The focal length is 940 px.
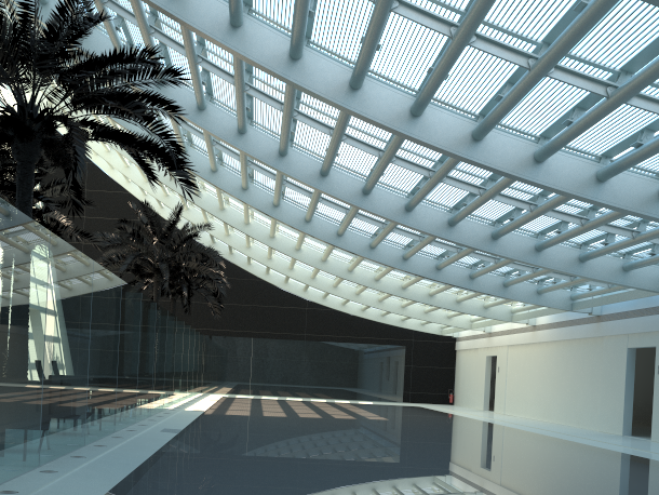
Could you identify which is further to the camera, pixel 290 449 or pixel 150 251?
pixel 150 251

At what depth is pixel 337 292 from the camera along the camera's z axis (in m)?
38.0

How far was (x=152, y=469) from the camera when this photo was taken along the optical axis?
36.1 feet

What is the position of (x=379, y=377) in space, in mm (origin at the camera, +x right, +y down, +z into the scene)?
(2313, 5982, 43025)

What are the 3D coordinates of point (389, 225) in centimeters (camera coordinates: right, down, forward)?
(139, -49, 2234)

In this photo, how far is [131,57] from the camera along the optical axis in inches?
584

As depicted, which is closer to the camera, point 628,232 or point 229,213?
point 628,232

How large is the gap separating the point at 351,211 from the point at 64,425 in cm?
1181

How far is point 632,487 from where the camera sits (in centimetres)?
1184

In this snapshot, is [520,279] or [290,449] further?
[520,279]

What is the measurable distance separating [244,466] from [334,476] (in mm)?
1299

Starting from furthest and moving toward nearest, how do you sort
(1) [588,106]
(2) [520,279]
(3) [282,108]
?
(2) [520,279]
(3) [282,108]
(1) [588,106]

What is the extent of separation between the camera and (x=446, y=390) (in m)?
44.5

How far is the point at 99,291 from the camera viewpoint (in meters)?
14.0

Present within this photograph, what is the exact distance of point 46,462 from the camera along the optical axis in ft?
34.9

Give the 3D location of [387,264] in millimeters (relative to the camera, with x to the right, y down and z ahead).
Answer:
(1575, 484, 26026)

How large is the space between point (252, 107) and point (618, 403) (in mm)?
12478

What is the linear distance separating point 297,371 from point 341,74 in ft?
98.3

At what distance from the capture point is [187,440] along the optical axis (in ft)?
51.4

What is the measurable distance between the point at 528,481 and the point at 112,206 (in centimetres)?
3517

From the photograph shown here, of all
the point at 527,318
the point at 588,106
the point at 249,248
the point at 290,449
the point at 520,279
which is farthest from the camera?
the point at 249,248

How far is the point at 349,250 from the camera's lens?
26.0 meters

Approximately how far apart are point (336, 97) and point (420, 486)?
5938 millimetres
